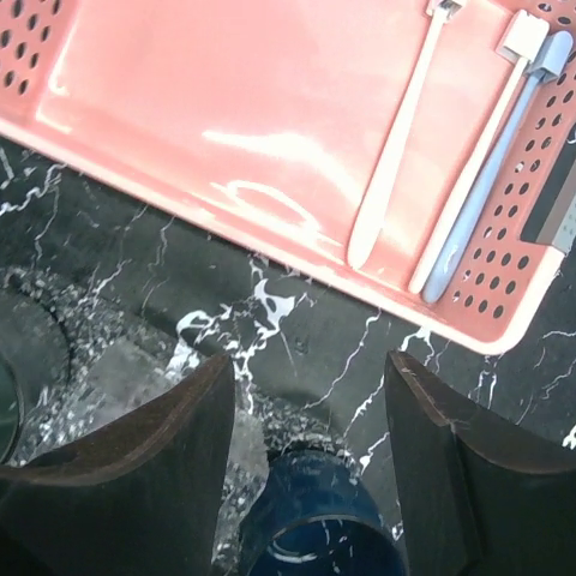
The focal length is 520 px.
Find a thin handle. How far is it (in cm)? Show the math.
Location: (460, 191)
Edges: (412, 291), (523, 58)
Span in pixels = √((523 - 412)² + (291 - 58)²) = 258 px
True span ≈ 15.8 cm
Depth = focal length × true span / span in pixels = 520 × 15.8 / 258 = 31.8 cm
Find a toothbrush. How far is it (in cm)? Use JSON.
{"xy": [555, 51], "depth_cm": 31.0}
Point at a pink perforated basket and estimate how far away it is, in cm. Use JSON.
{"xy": [216, 102], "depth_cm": 30.2}
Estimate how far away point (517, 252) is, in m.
0.29
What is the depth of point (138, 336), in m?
0.32
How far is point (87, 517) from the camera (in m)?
0.05
